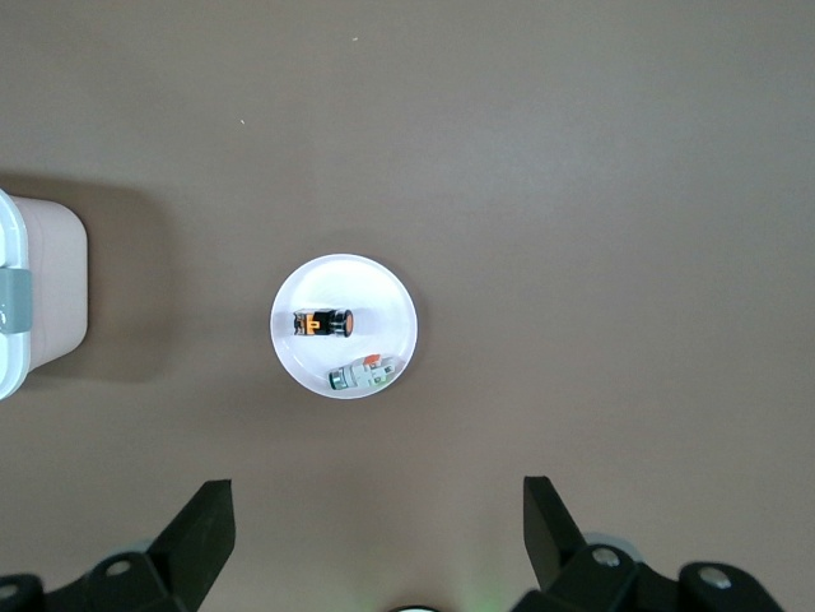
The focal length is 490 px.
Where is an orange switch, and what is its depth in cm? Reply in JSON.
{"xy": [321, 321], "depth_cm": 59.2}
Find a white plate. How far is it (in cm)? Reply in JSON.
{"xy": [382, 287], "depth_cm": 61.8}
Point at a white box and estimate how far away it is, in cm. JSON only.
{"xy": [38, 300], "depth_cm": 52.6}
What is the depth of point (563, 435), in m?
0.64
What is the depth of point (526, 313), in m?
0.62
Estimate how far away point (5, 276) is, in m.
0.47
